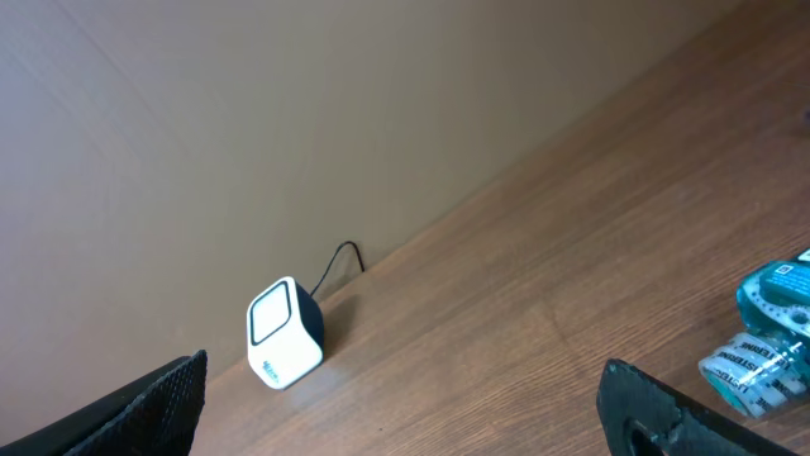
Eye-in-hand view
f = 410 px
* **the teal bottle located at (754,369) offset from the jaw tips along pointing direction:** 7.1cm
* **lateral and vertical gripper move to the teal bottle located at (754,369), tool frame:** right 16.1cm and down 6.5cm
